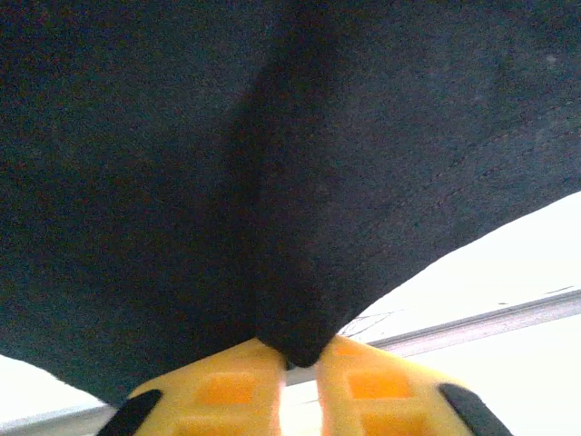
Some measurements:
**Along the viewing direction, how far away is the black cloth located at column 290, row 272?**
It's roughly 9.3 cm from the lens.

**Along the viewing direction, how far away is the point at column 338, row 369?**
Maybe 7.0 cm.

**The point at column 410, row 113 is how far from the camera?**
About 8.5 cm from the camera.

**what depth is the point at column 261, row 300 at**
That's 9.8 cm.

